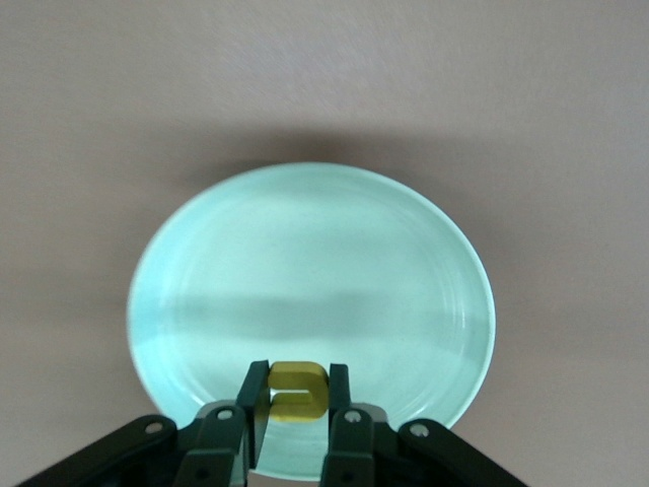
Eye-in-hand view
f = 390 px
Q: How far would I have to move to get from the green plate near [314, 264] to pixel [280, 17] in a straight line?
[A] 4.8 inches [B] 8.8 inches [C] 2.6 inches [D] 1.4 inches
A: A
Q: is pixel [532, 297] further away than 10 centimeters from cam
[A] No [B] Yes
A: B
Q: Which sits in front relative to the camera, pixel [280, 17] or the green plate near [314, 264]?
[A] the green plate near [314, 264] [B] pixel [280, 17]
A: B
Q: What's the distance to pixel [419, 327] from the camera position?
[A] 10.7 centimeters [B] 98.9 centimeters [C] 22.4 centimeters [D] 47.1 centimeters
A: C
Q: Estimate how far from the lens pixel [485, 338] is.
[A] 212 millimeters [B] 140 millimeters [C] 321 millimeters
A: A
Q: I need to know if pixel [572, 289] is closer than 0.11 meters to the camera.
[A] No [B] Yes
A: A
